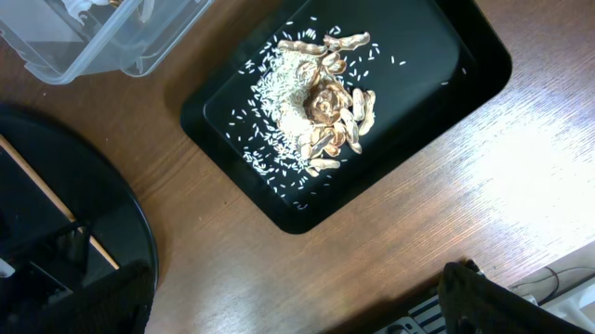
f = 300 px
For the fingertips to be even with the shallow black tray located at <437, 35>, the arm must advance 9.5 inches.
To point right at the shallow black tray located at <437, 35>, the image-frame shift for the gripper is up.
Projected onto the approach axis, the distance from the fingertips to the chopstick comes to 10.4 inches.
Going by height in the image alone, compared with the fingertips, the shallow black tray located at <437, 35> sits higher.
